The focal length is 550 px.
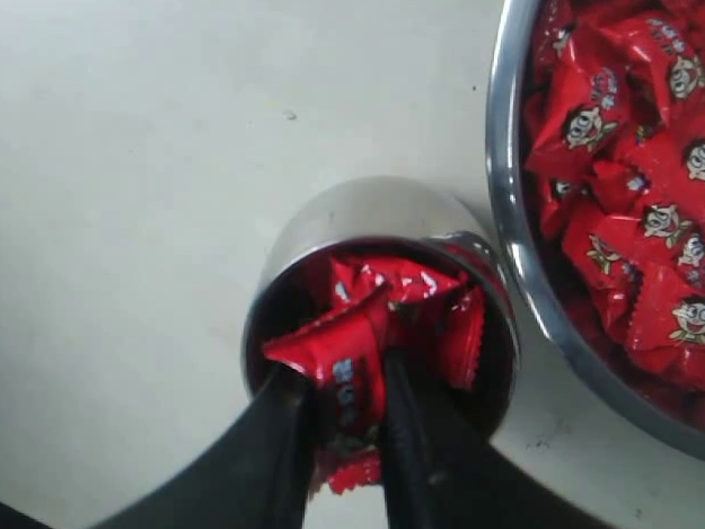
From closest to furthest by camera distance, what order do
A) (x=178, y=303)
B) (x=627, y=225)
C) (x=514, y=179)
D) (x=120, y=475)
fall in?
(x=514, y=179) < (x=627, y=225) < (x=178, y=303) < (x=120, y=475)

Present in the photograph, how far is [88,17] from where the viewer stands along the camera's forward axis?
19.0 centimetres

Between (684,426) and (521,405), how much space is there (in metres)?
0.058

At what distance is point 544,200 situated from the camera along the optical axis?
0.174 metres

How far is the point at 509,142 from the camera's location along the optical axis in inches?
6.08

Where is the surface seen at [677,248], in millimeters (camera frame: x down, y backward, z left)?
(-5, -180, -104)

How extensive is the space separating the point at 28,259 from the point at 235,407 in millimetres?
101

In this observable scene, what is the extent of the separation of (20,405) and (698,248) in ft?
0.888

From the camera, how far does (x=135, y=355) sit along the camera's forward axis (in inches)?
9.12

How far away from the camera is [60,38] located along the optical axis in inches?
7.59

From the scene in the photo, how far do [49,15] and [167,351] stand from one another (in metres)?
0.131

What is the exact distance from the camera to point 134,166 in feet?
0.674

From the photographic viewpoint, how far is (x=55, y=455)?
251 millimetres

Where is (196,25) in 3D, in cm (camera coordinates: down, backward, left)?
(-8.1, -18.7, 5.3)

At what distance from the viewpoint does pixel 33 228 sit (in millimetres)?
217

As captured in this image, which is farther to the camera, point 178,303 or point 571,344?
point 178,303

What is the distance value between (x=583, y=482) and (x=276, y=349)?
181 mm

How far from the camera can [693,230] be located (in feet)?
0.594

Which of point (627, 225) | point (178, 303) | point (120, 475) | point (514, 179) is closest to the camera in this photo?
point (514, 179)

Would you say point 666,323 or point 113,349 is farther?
point 113,349

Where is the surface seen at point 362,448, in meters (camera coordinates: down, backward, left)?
(0.034, -0.107, -0.002)

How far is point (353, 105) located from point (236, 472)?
0.477 feet
